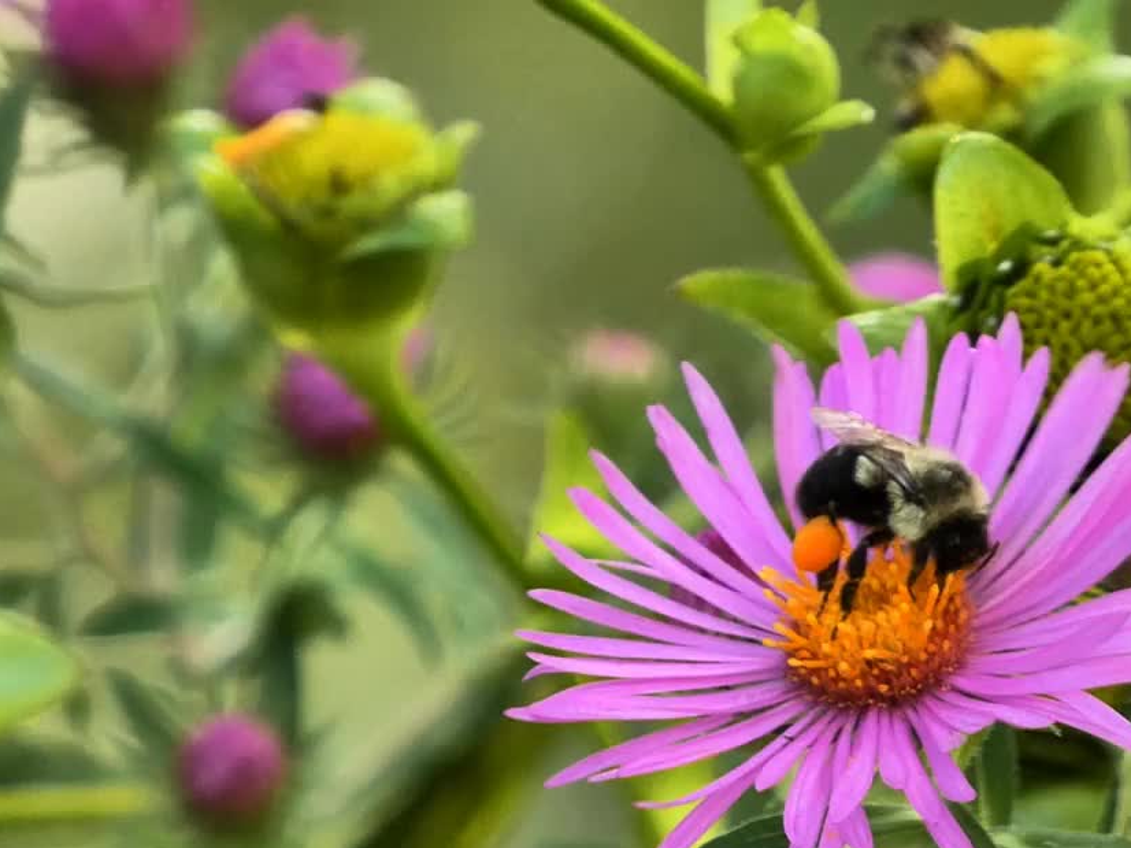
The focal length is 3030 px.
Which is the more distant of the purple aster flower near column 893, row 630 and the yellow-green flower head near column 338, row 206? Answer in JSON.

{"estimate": "yellow-green flower head"}

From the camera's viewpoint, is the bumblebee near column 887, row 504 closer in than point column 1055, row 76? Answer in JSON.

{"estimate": true}

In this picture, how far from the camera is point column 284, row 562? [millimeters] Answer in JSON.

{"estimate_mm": 268}

